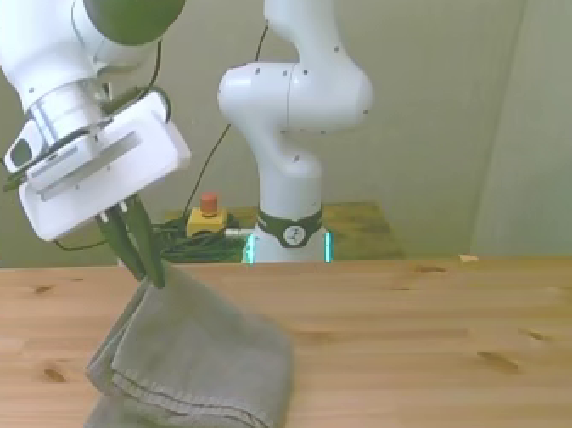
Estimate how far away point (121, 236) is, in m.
0.725
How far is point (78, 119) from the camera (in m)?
0.677
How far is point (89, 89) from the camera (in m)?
0.685
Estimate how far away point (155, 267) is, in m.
0.737
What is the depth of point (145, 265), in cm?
72.4
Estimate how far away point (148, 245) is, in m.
0.732
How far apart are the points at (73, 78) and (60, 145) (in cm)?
6.7
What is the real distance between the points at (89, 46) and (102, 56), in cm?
1.7
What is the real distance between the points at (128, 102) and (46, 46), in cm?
9.6
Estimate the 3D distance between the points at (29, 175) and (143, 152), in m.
0.137
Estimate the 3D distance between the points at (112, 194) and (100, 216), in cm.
3.3
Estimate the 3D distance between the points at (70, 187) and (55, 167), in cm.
2.7
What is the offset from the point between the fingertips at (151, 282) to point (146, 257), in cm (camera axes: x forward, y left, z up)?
-1.6, 0.5, 2.7
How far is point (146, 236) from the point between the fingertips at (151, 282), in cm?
5.0
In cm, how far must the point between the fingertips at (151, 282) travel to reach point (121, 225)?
7.1
